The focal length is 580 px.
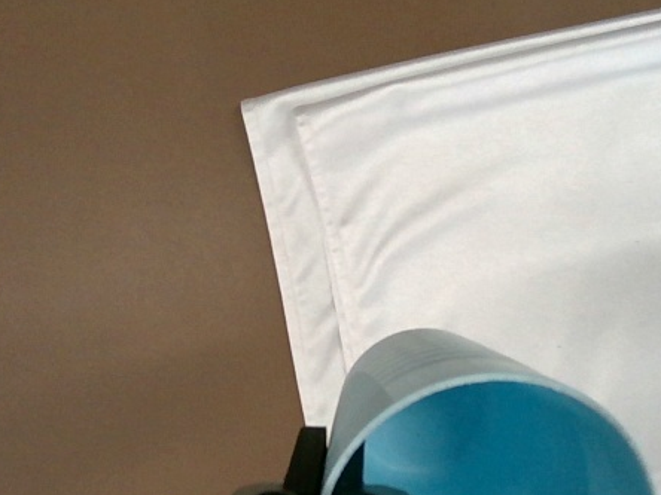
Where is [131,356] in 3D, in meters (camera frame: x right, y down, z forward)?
(-0.164, 0.090, 0.487)

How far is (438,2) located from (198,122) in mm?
213

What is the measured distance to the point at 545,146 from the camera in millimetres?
441

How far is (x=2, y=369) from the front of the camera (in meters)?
0.500

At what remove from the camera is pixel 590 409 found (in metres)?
0.151

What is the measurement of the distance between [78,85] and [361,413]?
17.37 inches

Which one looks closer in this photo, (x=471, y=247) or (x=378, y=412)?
(x=378, y=412)

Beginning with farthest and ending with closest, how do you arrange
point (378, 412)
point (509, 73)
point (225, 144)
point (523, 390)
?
point (225, 144) > point (509, 73) > point (523, 390) > point (378, 412)

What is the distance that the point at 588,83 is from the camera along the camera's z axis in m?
0.436

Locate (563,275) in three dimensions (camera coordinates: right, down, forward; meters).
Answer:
(0.183, 0.022, 0.443)

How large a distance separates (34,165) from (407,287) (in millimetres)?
323

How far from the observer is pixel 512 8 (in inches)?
17.46

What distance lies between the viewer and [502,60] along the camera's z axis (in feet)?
1.449

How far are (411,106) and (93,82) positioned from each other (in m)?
0.260

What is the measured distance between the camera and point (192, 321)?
48.0cm

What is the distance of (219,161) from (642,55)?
341mm

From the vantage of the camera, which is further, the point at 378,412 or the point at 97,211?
the point at 97,211

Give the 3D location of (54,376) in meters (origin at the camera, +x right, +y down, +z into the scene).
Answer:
(-0.232, 0.109, 0.495)

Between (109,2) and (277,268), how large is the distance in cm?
25.6

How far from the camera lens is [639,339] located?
0.438 m

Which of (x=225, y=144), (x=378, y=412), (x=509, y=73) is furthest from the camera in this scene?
(x=225, y=144)

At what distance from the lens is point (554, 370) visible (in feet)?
1.463

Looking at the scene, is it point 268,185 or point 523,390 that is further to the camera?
point 268,185
